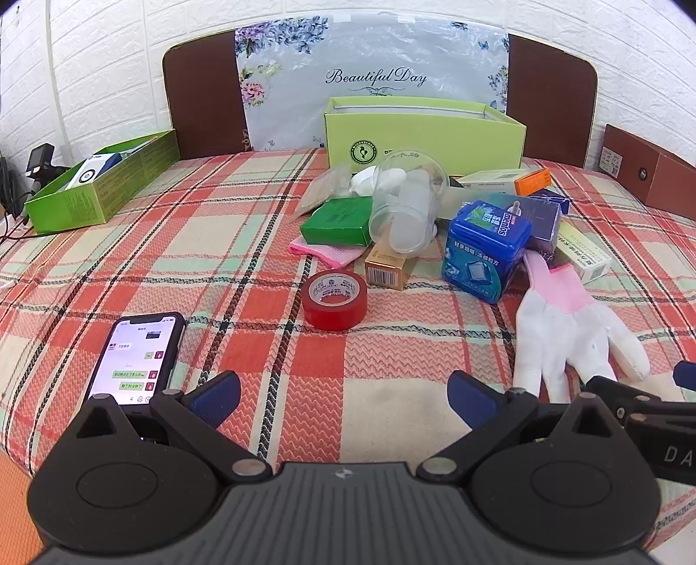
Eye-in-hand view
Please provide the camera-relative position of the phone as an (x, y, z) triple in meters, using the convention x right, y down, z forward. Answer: [-0.148, 0.048, 0.193]
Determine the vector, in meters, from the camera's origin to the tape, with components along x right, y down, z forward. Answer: [-0.007, 0.002, 0.226]
